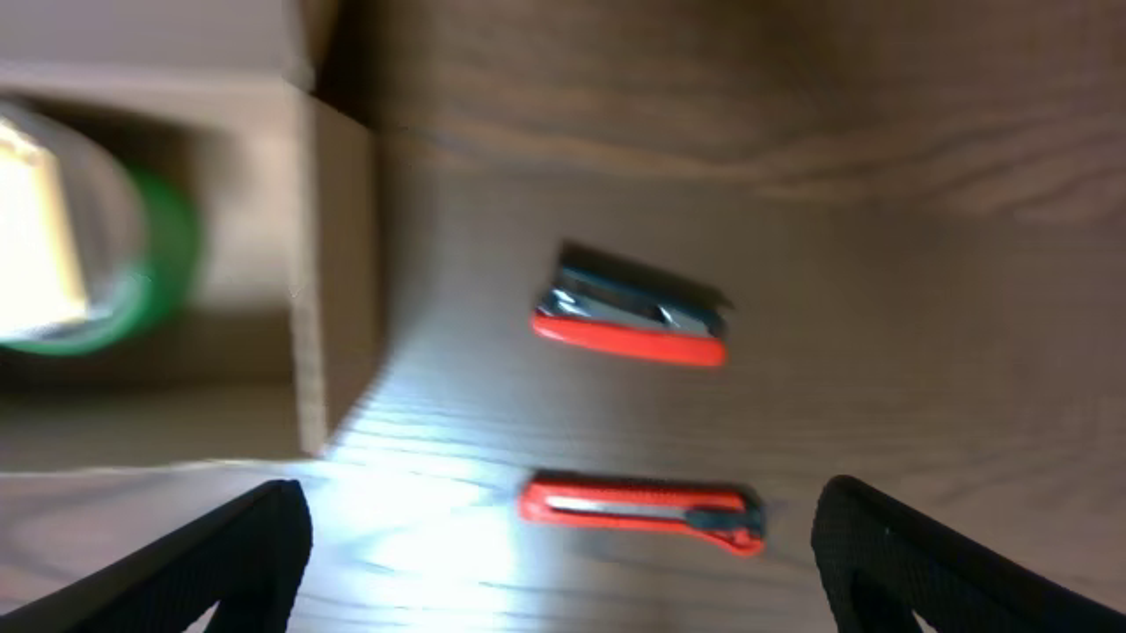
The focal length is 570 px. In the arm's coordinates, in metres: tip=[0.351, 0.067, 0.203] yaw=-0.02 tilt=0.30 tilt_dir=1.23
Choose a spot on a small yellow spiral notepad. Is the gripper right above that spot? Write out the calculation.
Small yellow spiral notepad: pixel (44, 299)
Going straight down, the gripper lands at: (520, 320)
Offset right in the image ≈ -0.169 m
Offset up in the image ≈ 0.023 m
Image right, in the arm's axes = (cos(yaw), sin(yaw)) = (cos(-0.02), sin(-0.02)) = (1.000, -0.020)
Image up, in the arm's axes = (-sin(yaw), cos(yaw)) = (0.020, 1.000)
Move = offset right * image right + offset up * image up = -0.169 * (1.000, -0.020) + 0.023 * (0.020, 1.000) = (-0.169, 0.026) m
Goal = tip + move = (0.351, 0.067) + (-0.169, 0.026) = (0.182, 0.093) m
Length of the move = sqrt((-0.169)^2 + 0.026^2) = 0.171 m
Lined up (within 0.02 m)? 0.171 >= 0.02, so no
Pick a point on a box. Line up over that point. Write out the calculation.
Box: pixel (173, 78)
Going straight down, the gripper lands at: (520, 320)
Offset right in the image ≈ -0.118 m
Offset up in the image ≈ 0.098 m
Image right, in the arm's axes = (cos(yaw), sin(yaw)) = (cos(-0.02), sin(-0.02)) = (1.000, -0.020)
Image up, in the arm's axes = (-sin(yaw), cos(yaw)) = (0.020, 1.000)
Move = offset right * image right + offset up * image up = -0.118 * (1.000, -0.020) + 0.098 * (0.020, 1.000) = (-0.116, 0.100) m
Goal = tip + move = (0.351, 0.067) + (-0.116, 0.100) = (0.235, 0.167) m
Length of the move = sqrt((-0.116)^2 + 0.100^2) = 0.153 m
Lined up to begin with (within 0.02 m)? 0.153 >= 0.02, so no
